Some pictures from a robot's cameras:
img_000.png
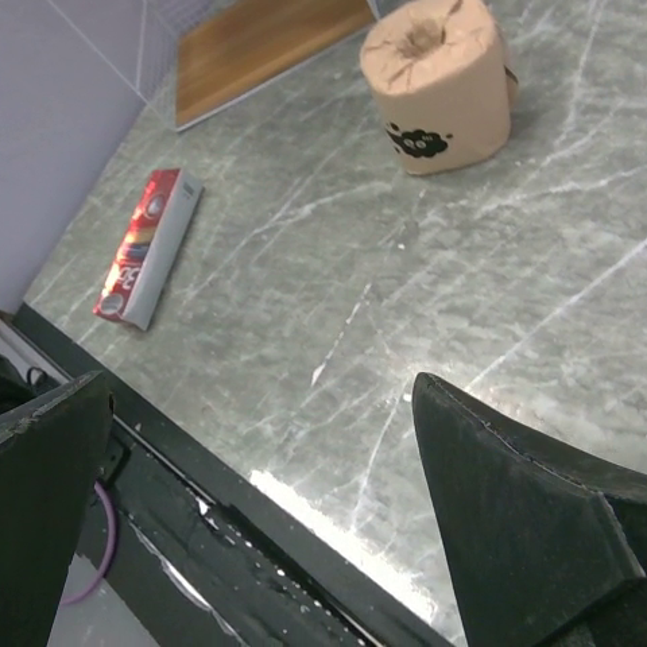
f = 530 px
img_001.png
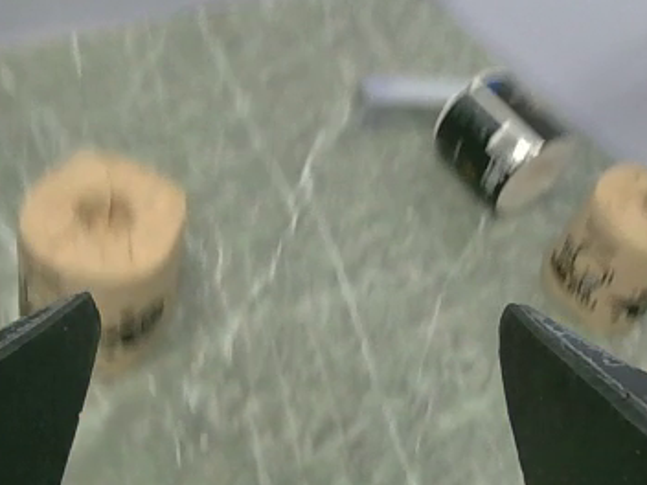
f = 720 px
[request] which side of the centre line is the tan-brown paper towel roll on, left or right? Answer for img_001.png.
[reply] left
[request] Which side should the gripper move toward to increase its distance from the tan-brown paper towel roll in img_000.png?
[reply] left
